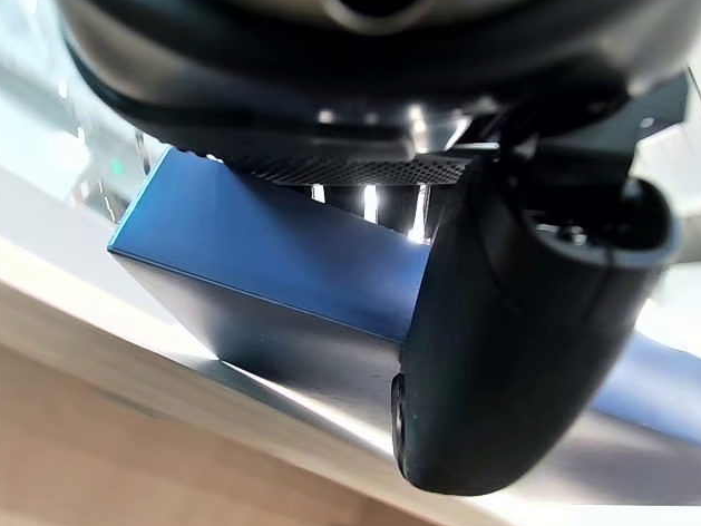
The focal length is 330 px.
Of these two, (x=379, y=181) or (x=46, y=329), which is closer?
(x=379, y=181)

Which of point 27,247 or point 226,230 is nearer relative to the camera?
point 226,230

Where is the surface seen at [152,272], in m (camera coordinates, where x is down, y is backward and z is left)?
(0.002, -0.086, 0.050)

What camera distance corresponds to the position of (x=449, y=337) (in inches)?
2.22

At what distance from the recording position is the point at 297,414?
150 millimetres

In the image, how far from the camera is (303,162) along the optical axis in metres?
0.074

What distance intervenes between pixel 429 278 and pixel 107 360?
0.135 m

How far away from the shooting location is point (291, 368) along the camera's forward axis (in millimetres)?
118

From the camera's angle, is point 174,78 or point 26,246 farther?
point 26,246

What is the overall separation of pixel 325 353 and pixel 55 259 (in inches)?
4.47

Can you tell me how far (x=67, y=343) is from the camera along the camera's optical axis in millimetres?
128

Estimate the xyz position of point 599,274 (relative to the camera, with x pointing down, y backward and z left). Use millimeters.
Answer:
(1, -41, -31)

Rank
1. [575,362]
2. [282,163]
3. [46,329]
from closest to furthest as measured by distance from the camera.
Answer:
[575,362]
[282,163]
[46,329]

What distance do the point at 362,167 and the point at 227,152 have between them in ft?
0.088

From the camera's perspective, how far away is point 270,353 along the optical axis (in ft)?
0.365

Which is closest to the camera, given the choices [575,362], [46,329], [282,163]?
[575,362]

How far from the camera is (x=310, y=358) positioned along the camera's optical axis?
0.104 m

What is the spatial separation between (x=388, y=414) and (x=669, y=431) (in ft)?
0.290

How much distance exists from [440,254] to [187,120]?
0.048 m

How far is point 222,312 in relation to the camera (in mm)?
96

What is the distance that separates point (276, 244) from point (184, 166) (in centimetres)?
2.9

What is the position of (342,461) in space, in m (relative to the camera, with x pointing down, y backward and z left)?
(0.108, -0.176, 0.004)

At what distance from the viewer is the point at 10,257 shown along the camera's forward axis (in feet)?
0.394
